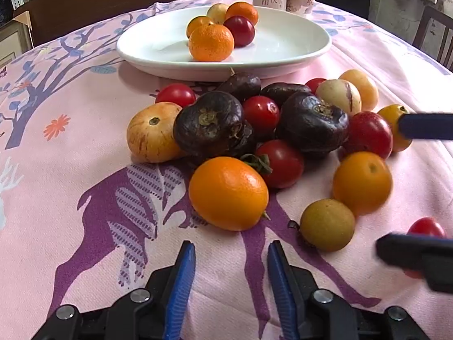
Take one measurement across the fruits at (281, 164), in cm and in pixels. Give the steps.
True size ≈ 2.9 cm
Opposite edges: (267, 141), (293, 185)
Size in the image = √((293 - 267)² + (185 - 141)²) = 51 px
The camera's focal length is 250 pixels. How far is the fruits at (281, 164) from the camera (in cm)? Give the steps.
Distance = focal length · true size / size in the image = 250 · 2.9 / 51 = 14.2 cm
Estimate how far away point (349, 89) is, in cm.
16.1
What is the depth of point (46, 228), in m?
0.133
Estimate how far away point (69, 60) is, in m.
0.305
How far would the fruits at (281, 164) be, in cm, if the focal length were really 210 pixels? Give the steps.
Distance = focal length · true size / size in the image = 210 · 2.9 / 51 = 11.9 cm
